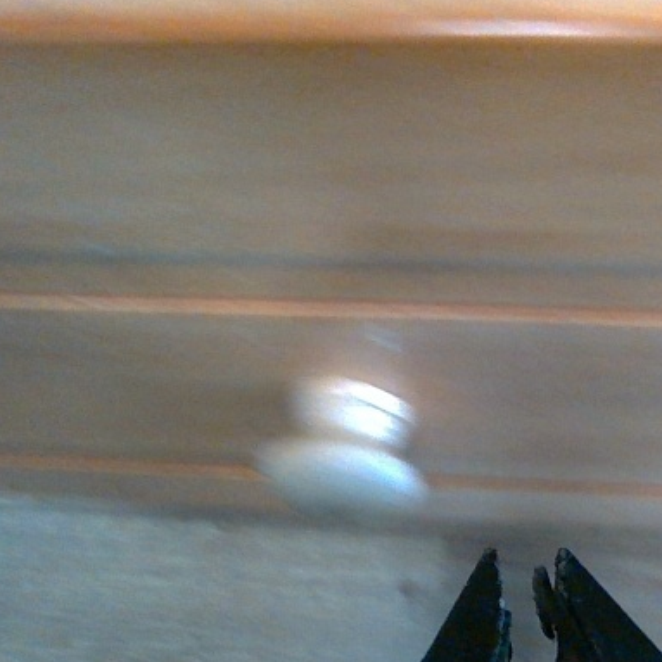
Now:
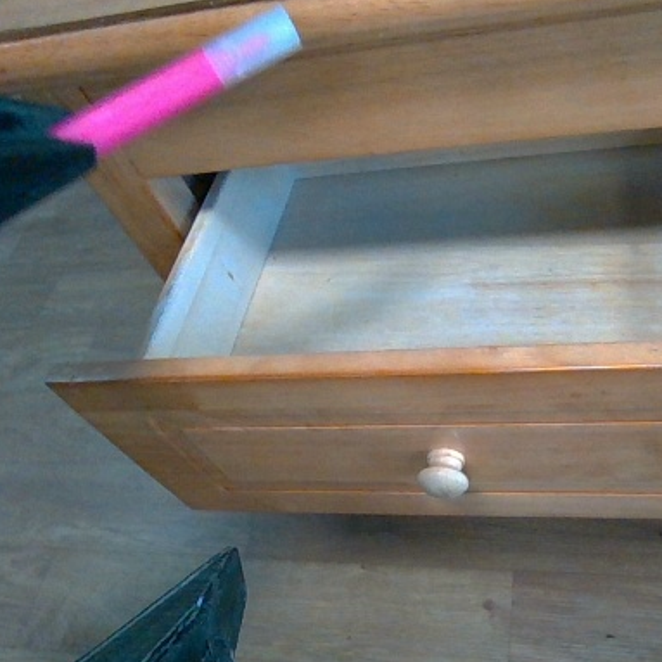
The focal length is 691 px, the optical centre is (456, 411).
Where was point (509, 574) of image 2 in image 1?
[437, 542]
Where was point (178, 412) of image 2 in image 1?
out of view
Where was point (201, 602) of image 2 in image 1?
on the gripper
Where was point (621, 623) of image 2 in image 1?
hidden
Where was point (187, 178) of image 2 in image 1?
out of view
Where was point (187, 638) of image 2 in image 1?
on the gripper
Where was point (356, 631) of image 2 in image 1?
[205, 626]
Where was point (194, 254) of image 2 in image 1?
out of view
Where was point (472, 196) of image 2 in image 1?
out of view
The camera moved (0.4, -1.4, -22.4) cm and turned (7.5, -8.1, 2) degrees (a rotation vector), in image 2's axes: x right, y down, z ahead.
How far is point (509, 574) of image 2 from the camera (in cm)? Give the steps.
Same point in image 1: (437, 542)
Lens distortion: small
With the camera's turn undone = (437, 542) rotated by (-7.5, 8.1, -2) degrees = (543, 639)
Disparity in y = 639 - 574 = 65 px
Pixels from centre = 639 - 411 = 228 px
Depth = (focal length * move down - pixels from centre * move ahead) / disparity = (691 * (-1.4) - 228 * (-22.4)) / 65 = (-967.4 - (-5107.2)) / 65 = 4139.8 / 65 = 63.7 cm
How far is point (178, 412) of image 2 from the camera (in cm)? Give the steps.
Same point in image 1: out of view, so can't triangulate
Depth: about 34.4 cm
